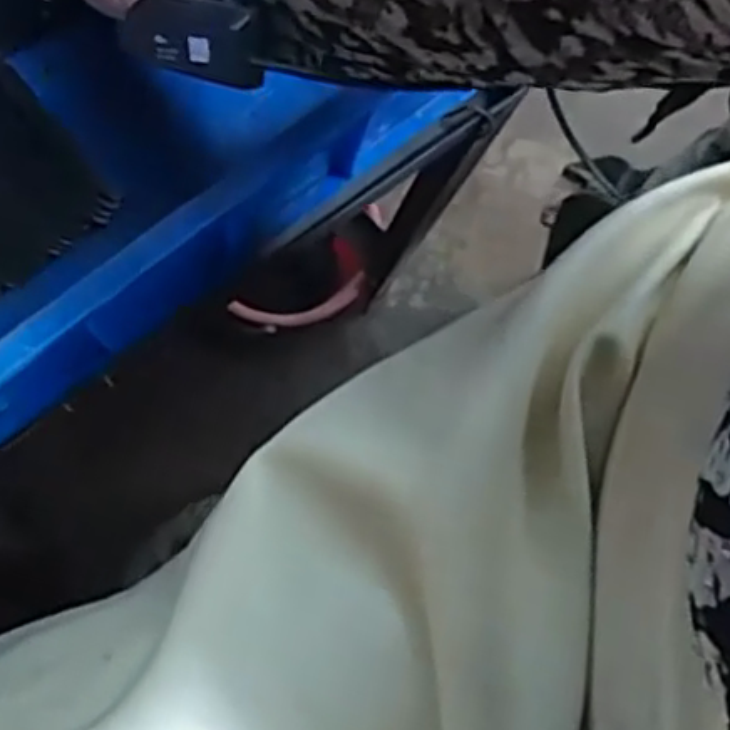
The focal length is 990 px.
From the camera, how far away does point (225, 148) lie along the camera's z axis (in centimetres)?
57.3

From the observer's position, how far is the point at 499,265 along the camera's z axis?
1307mm

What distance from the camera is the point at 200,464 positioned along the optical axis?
1.201 metres

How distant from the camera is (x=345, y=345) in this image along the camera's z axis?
4.073 feet

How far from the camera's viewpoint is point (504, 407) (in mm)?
372

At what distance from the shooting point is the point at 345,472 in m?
0.373

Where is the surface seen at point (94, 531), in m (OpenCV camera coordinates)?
(-0.312, 0.190, 1.147)

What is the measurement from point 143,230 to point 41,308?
7.6 centimetres

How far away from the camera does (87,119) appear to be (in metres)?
0.571

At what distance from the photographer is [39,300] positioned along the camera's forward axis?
56.4 centimetres

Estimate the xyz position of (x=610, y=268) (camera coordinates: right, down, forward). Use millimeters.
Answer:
(89, -37, 388)

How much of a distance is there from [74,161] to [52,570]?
0.668m

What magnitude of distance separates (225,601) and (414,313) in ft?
2.946

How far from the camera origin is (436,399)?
0.374 meters

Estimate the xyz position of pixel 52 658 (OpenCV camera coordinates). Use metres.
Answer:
(-0.134, 0.124, 0.431)

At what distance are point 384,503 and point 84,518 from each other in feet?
2.795
